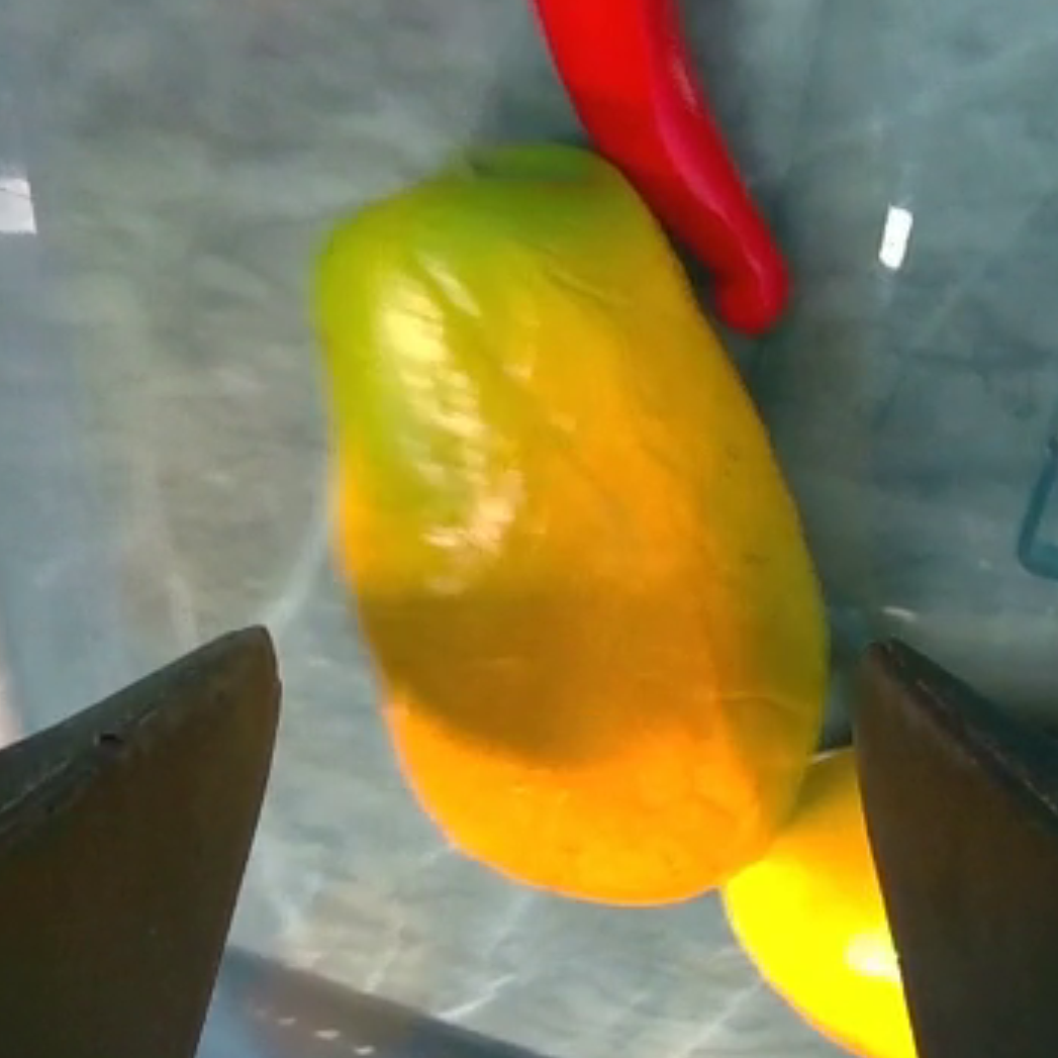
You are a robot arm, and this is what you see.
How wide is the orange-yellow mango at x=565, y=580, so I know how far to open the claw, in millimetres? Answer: About 57mm
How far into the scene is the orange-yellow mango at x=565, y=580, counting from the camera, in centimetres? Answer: About 14.2cm
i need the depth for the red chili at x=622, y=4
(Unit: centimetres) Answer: About 14.3cm
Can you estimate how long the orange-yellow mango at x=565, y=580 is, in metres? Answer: About 0.100m
